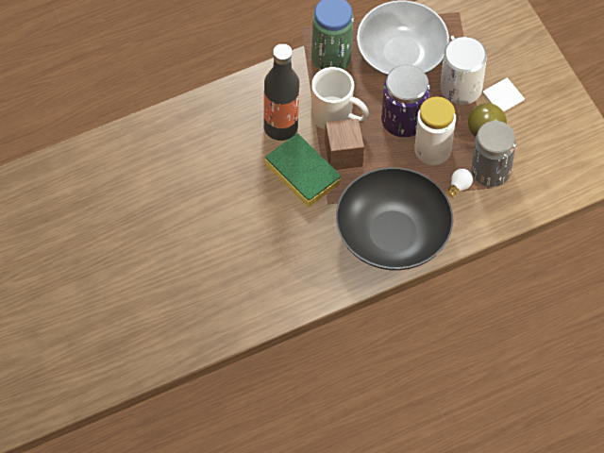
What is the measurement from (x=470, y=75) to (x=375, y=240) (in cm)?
33.2

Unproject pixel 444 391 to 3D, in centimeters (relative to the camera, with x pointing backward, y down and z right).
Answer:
(-570.4, 33.1, 28.5)

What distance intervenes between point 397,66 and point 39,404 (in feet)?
2.763

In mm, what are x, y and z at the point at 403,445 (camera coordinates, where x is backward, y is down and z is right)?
(-5640, 436, 202)

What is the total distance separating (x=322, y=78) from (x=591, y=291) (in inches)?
45.60

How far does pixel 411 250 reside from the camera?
15.725ft

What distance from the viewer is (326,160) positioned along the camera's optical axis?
4.854 meters

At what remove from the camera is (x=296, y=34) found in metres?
6.133

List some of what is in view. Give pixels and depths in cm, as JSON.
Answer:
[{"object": "can", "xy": [462, 70], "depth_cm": 485.5}, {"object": "bowl", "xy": [394, 218], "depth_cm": 482.5}]

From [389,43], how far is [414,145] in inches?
8.37

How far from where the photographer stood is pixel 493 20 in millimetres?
5041

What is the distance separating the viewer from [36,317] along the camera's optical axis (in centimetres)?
472.1

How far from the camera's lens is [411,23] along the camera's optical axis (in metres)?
5.017

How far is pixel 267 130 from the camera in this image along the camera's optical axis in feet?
16.068

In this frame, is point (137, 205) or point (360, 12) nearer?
point (137, 205)

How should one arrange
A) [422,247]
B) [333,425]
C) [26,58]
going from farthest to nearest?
[26,58], [333,425], [422,247]

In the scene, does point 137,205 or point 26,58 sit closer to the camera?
point 137,205

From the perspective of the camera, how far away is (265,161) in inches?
191.67
